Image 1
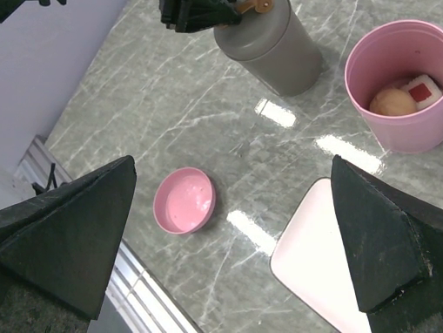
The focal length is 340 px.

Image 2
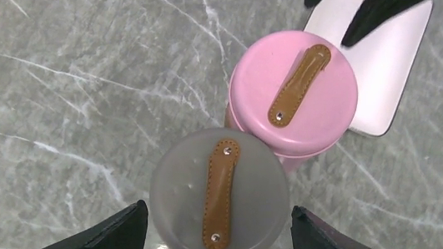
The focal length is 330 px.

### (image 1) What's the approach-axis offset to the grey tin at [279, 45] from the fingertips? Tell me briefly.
Close to 0.267 m.

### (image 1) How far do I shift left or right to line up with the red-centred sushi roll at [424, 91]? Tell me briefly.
About 0.234 m to the right.

